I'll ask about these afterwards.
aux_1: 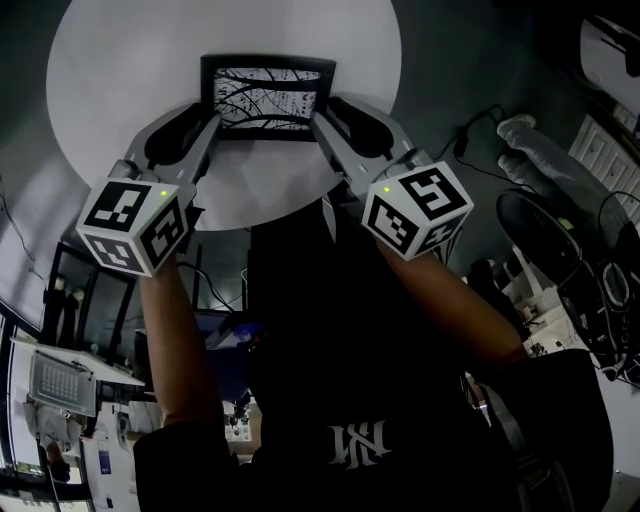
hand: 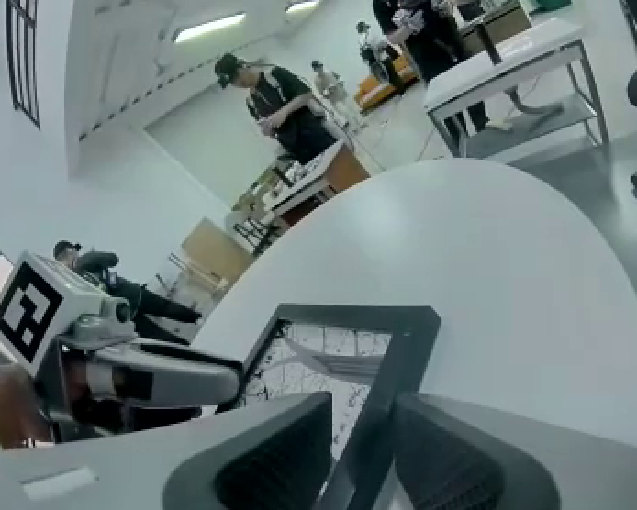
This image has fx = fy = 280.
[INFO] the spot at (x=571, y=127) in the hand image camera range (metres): 0.99
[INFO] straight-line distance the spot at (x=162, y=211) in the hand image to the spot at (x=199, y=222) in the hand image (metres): 0.53
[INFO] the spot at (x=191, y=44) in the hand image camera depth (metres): 3.22
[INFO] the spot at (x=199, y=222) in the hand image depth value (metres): 3.90
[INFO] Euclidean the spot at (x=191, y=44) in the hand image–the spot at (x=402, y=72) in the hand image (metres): 3.78
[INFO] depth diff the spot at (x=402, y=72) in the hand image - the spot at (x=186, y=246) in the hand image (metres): 1.02
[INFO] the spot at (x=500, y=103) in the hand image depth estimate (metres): 1.98
